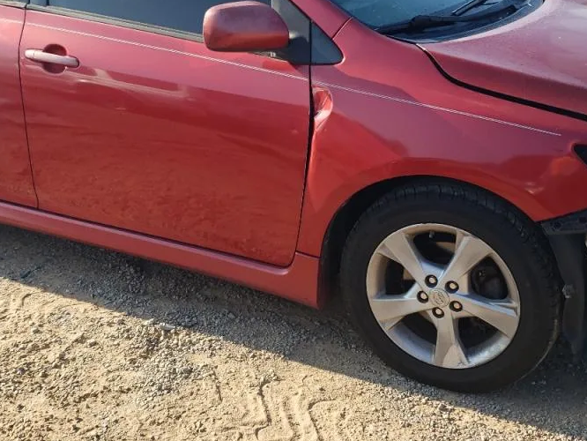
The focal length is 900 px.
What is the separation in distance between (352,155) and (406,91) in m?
0.28

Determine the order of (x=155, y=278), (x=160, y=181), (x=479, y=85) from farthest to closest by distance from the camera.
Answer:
(x=155, y=278)
(x=160, y=181)
(x=479, y=85)

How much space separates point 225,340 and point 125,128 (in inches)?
36.3

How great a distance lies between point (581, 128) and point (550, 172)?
0.17 meters

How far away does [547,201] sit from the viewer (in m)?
2.80

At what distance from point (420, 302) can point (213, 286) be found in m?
1.17

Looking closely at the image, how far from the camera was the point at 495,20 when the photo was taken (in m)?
3.48

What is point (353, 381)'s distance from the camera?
10.9 feet

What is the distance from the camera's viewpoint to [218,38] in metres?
2.97

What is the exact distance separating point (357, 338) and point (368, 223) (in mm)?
675

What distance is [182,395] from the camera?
3.22 metres

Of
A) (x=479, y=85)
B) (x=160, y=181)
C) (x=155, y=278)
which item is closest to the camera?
(x=479, y=85)

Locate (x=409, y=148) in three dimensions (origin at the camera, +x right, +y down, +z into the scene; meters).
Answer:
(0.37, -0.23, 2.91)

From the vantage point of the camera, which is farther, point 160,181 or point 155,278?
point 155,278

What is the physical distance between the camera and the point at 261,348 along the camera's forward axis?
352 cm

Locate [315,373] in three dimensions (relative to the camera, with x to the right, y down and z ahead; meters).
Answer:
(0.08, 0.56, 3.36)

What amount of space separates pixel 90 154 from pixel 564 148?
1.82m

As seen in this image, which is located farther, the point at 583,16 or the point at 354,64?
the point at 583,16

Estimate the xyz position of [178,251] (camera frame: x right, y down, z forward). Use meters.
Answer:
(-0.46, 0.12, 3.55)

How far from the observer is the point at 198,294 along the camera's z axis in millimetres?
3921

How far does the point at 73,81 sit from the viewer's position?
3.47 m

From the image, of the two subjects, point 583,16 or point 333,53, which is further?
point 583,16

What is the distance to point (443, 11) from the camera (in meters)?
3.45
